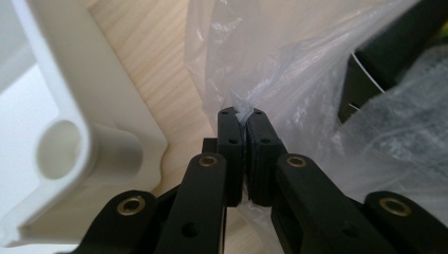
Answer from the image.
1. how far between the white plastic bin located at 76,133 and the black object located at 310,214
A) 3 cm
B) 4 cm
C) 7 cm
C
